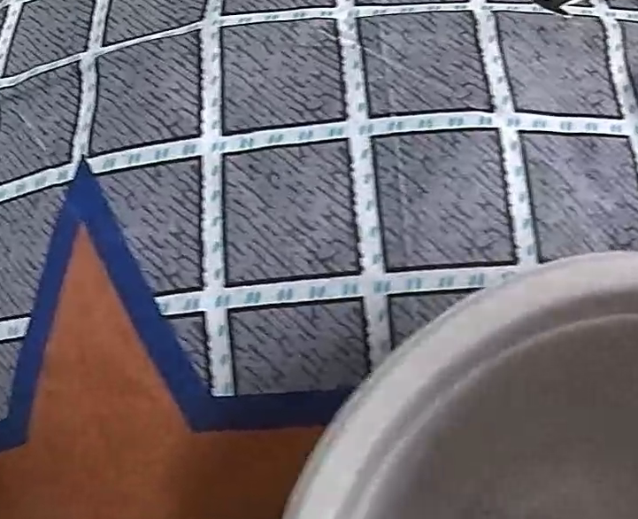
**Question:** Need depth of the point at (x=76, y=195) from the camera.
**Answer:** 15.0 centimeters.

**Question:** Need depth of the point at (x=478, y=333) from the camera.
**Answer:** 8.4 centimeters.

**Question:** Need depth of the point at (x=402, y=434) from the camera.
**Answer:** 8.7 centimeters.

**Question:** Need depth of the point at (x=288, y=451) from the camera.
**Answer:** 12.8 centimeters.

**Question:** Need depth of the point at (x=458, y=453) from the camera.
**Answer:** 10.3 centimeters.

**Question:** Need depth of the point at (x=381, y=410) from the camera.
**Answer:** 8.2 centimeters.

